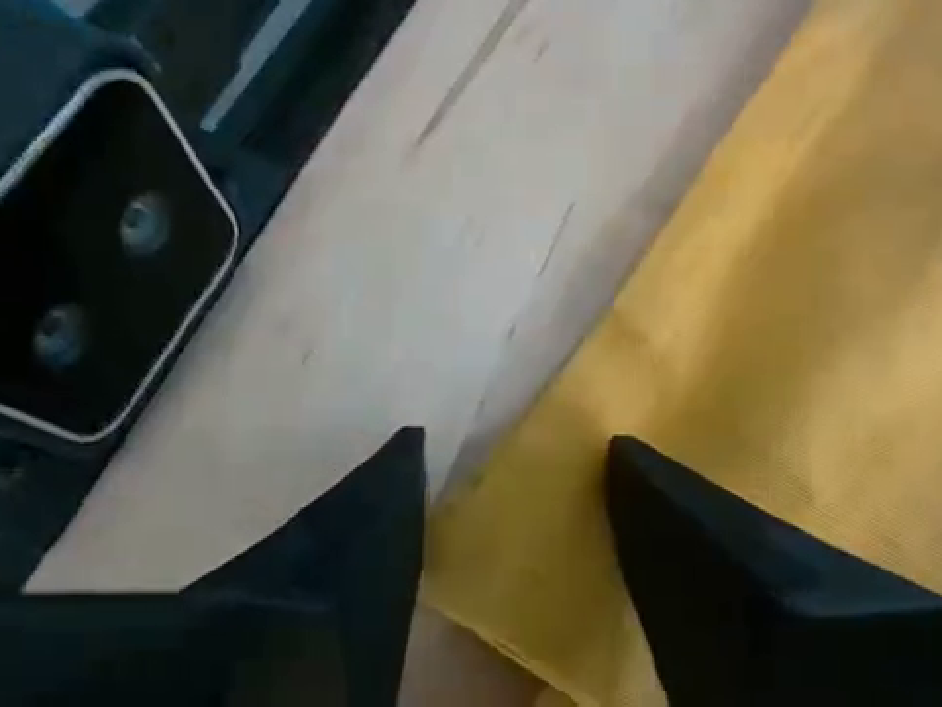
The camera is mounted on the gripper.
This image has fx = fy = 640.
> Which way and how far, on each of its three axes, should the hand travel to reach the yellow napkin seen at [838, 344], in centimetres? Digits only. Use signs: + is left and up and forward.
[-5.4, 2.0, 0.6]
